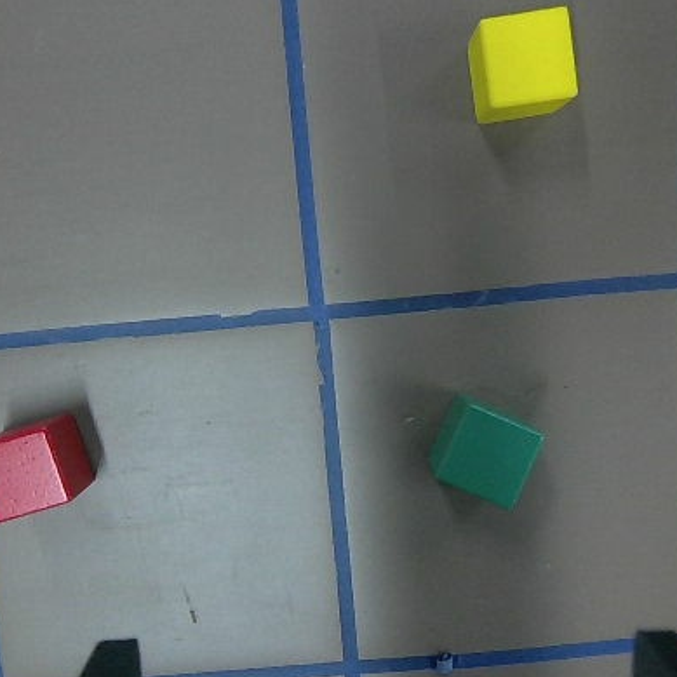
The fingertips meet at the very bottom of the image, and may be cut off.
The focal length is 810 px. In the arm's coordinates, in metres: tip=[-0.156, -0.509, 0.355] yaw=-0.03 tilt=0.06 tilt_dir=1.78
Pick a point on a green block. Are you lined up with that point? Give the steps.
Green block: at (484, 451)
Going straight down, the gripper lands at: (350, 421)
Gap right in the picture: about 0.076 m
Gap up in the picture: about -0.012 m
Picture right, in the arm's axes = (cos(yaw), sin(yaw)) = (cos(-0.03), sin(-0.03)) = (1.000, -0.030)
Picture up, in the arm's axes = (-sin(yaw), cos(yaw)) = (0.030, 1.000)
Move = gap right * picture right + gap up * picture up = 0.076 * (1.000, -0.030) + (-0.012) * (0.030, 1.000) = (0.076, -0.014) m
Goal = tip + move = (-0.156, -0.509) + (0.076, -0.014) = (-0.080, -0.523) m
Distance to move = sqrt(0.076^2 + (-0.014)^2) = 0.077 m
Lined up (within 0.02 m)? 0.077 >= 0.02, so no
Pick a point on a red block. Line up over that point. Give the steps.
Red block: at (32, 469)
Going straight down, the gripper lands at: (350, 421)
Gap right in the picture: about -0.190 m
Gap up in the picture: about -0.019 m
Picture right, in the arm's axes = (cos(yaw), sin(yaw)) = (cos(-0.03), sin(-0.03)) = (1.000, -0.030)
Picture up, in the arm's axes = (-sin(yaw), cos(yaw)) = (0.030, 1.000)
Move = gap right * picture right + gap up * picture up = -0.190 * (1.000, -0.030) + (-0.019) * (0.030, 1.000) = (-0.191, -0.013) m
Goal = tip + move = (-0.156, -0.509) + (-0.191, -0.013) = (-0.347, -0.522) m
Distance to move = sqrt((-0.191)^2 + (-0.013)^2) = 0.191 m
Lined up already (within 0.02 m)? 0.191 >= 0.02, so no
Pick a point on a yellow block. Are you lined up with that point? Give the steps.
Yellow block: at (519, 54)
Going straight down, the gripper lands at: (350, 421)
Gap right in the picture: about 0.096 m
Gap up in the picture: about 0.211 m
Picture right, in the arm's axes = (cos(yaw), sin(yaw)) = (cos(-0.03), sin(-0.03)) = (1.000, -0.030)
Picture up, in the arm's axes = (-sin(yaw), cos(yaw)) = (0.030, 1.000)
Move = gap right * picture right + gap up * picture up = 0.096 * (1.000, -0.030) + 0.211 * (0.030, 1.000) = (0.102, 0.208) m
Goal = tip + move = (-0.156, -0.509) + (0.102, 0.208) = (-0.054, -0.301) m
Distance to move = sqrt(0.102^2 + 0.208^2) = 0.232 m
Lined up (within 0.02 m)? 0.232 >= 0.02, so no
